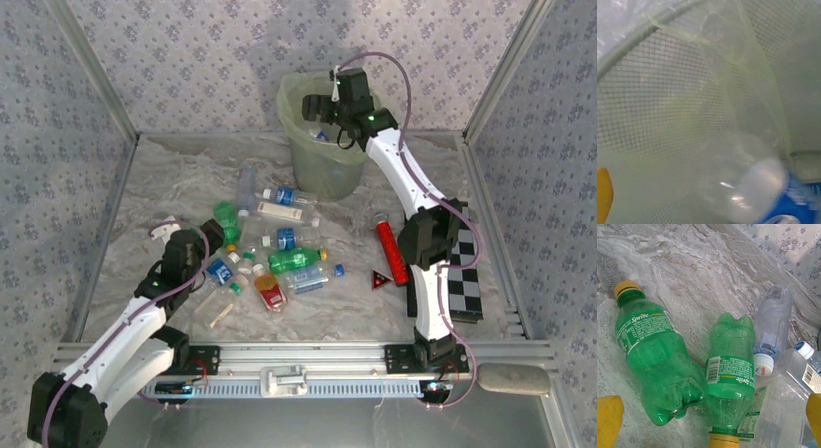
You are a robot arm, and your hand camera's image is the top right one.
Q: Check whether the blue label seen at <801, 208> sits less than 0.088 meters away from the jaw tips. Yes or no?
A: no
